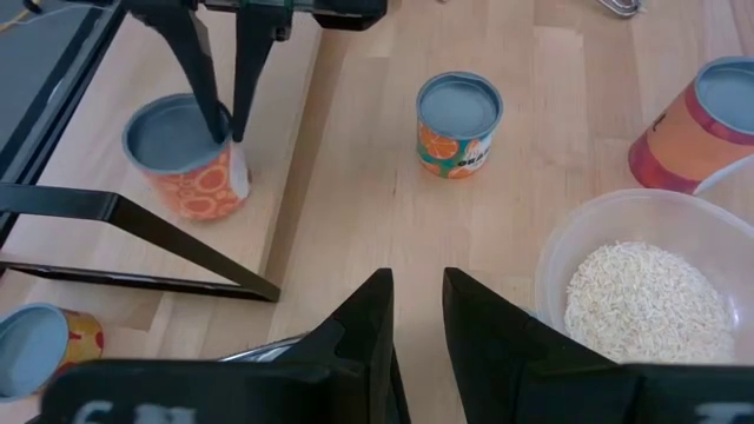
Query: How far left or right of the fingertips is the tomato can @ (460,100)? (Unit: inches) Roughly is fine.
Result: Roughly 2 inches right for the tomato can @ (460,100).
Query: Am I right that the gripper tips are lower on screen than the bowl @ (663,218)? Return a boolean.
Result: True.
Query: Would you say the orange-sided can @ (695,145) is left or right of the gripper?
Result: Should be right.
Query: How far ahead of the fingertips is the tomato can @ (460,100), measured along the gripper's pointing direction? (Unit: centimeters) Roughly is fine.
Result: 21 centimeters from the fingertips.
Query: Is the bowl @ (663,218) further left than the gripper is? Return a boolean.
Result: false
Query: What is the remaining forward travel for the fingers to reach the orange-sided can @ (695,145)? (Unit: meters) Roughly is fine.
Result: Estimated 0.16 meters.
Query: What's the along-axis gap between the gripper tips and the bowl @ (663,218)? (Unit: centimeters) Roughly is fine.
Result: 15 centimeters or so.
